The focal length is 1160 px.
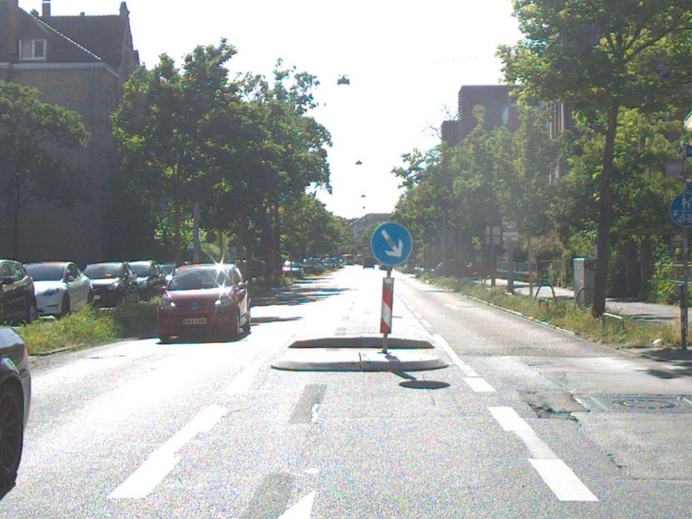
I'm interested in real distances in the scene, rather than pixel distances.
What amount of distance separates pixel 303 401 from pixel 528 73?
13.1 meters

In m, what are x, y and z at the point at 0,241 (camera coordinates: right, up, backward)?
(-21.51, 1.05, -71.93)

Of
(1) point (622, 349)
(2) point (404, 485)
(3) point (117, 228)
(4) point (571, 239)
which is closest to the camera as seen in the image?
(2) point (404, 485)

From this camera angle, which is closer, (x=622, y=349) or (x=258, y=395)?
(x=258, y=395)

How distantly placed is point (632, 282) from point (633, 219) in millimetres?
3802

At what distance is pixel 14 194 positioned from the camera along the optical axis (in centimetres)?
5890

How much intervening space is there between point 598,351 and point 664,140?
102 feet

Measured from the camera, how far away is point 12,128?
197ft

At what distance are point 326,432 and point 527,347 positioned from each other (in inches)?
430

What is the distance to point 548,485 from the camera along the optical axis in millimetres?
7717

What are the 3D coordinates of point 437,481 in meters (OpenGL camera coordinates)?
(0.61, -1.42, -7.86)

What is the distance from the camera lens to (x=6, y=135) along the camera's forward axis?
60074 millimetres

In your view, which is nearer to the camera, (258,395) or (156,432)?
(156,432)

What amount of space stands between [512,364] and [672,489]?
361 inches

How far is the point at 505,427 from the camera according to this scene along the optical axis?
1032 centimetres

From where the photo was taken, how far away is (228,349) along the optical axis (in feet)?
65.6

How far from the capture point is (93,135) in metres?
72.2

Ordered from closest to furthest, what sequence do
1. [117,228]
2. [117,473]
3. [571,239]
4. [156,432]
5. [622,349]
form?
[117,473]
[156,432]
[622,349]
[571,239]
[117,228]

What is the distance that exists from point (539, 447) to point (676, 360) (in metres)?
8.97

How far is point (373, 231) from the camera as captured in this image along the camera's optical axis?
53.9 feet

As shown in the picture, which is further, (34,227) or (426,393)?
(34,227)

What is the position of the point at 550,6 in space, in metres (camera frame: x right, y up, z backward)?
(4.18, 4.93, -23.81)

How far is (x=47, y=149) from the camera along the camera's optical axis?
7231 cm
